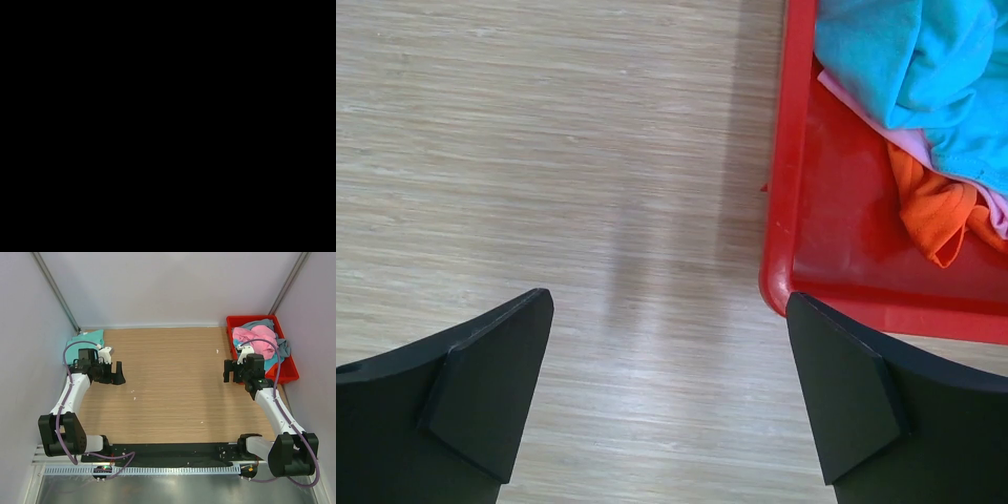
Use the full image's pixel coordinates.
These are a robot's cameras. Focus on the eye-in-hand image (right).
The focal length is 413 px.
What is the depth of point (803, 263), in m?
0.270
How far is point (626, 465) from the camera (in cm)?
27.0
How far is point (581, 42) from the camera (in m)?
0.279
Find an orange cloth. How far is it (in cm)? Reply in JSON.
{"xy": [940, 215], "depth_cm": 22.4}
